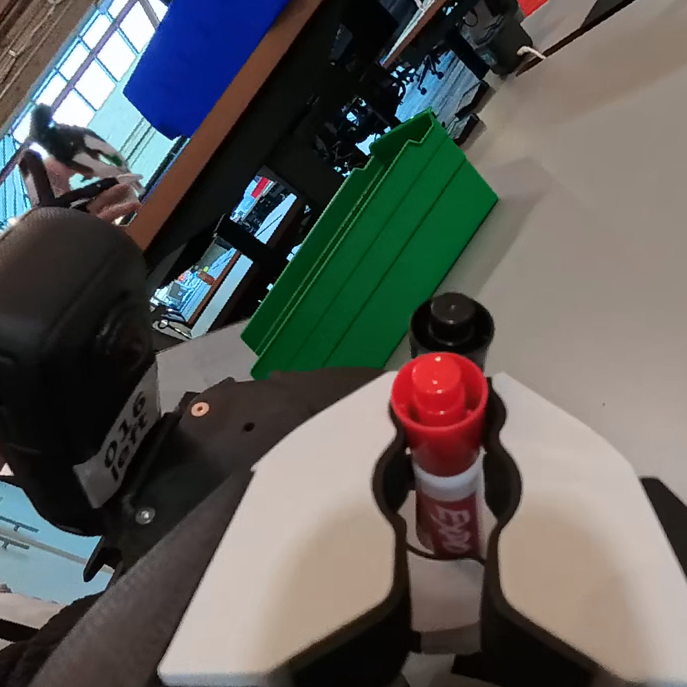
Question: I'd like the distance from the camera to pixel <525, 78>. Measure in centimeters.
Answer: 70.4 centimeters

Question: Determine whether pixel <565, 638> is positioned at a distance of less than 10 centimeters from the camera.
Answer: yes

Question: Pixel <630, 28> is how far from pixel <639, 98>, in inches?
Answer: 5.7 inches

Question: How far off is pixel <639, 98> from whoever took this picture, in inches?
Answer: 16.2 inches

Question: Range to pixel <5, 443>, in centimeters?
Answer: 15.2 centimeters

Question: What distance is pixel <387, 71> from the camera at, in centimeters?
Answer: 456.9 centimeters

